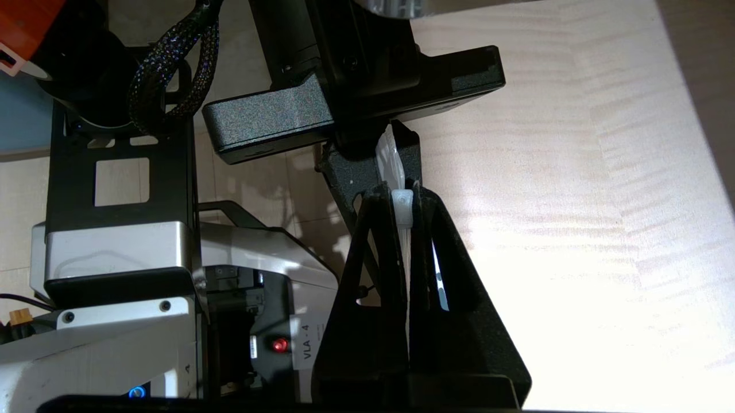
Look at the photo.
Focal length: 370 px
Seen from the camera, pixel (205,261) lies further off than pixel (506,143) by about 0.474 m.
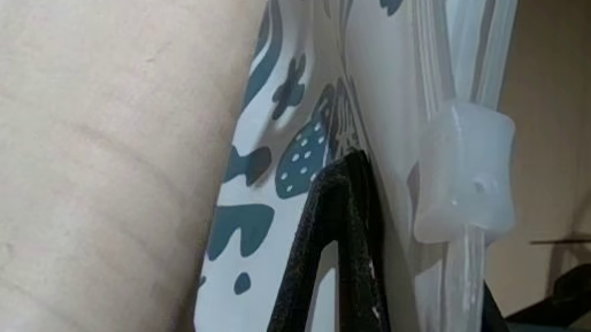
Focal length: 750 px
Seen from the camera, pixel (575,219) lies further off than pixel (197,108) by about 0.882 m.
